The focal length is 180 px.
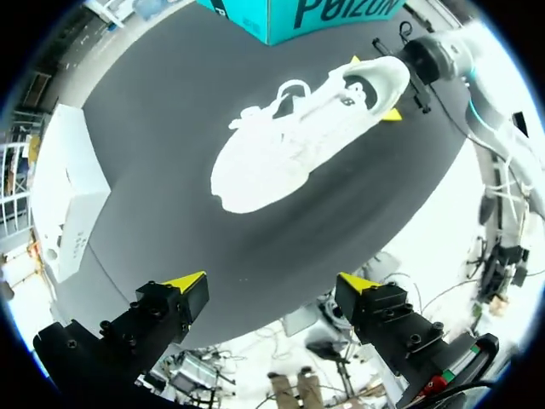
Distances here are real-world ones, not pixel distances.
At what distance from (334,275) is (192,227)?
246 mm

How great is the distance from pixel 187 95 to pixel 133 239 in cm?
27.2

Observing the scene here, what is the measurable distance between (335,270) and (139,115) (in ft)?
1.452

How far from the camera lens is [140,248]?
0.264 metres

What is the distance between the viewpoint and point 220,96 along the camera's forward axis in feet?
0.744

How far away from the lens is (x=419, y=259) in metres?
1.127

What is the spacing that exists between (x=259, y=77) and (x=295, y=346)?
174.6 cm

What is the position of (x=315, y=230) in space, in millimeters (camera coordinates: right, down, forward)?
(64, 32, 266)

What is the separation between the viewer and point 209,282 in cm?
27.8

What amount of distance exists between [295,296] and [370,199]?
0.673ft

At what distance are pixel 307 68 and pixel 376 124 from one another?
0.482ft

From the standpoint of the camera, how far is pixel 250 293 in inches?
11.13

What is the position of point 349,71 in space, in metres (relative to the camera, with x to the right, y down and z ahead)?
(0.097, -0.175, 0.162)

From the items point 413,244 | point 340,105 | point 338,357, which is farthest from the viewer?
point 413,244

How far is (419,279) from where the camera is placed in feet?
3.858

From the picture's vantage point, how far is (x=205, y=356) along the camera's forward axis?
3.993 ft

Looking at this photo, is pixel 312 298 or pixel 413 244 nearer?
pixel 312 298

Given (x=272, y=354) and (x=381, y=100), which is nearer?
(x=381, y=100)

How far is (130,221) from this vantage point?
254 mm

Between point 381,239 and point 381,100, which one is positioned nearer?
point 381,100

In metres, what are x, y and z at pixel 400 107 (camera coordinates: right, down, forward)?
(0.240, -0.191, 0.234)

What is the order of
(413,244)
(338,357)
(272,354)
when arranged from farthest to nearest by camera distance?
(272,354), (413,244), (338,357)

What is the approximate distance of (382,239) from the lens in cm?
27.5
